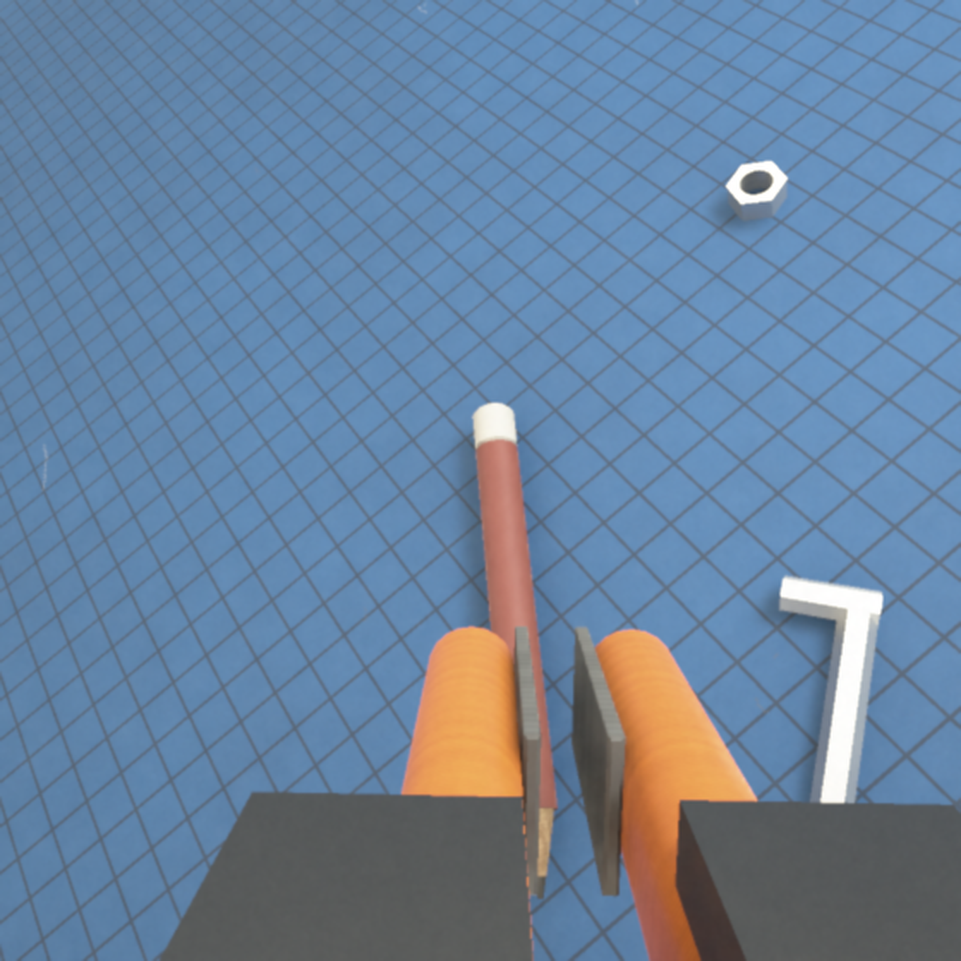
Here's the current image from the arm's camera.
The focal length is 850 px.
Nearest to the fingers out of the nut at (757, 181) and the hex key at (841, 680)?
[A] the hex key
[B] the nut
[A]
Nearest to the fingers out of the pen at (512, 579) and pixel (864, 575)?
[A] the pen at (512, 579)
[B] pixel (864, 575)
[A]
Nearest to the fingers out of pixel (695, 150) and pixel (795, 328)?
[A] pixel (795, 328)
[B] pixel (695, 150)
[A]
